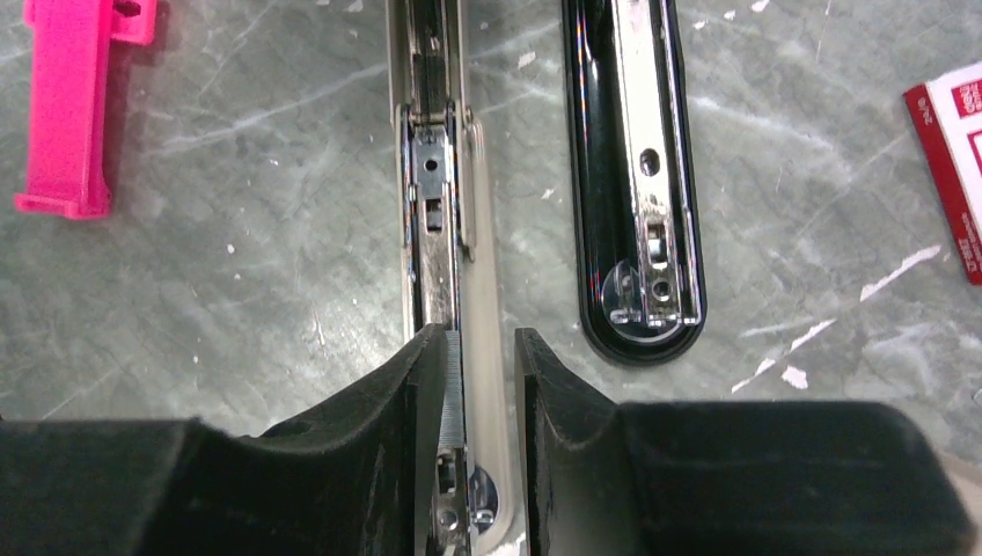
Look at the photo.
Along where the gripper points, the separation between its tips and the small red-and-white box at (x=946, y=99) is six centimetres.
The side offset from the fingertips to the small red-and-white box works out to fourteen centimetres to the right.
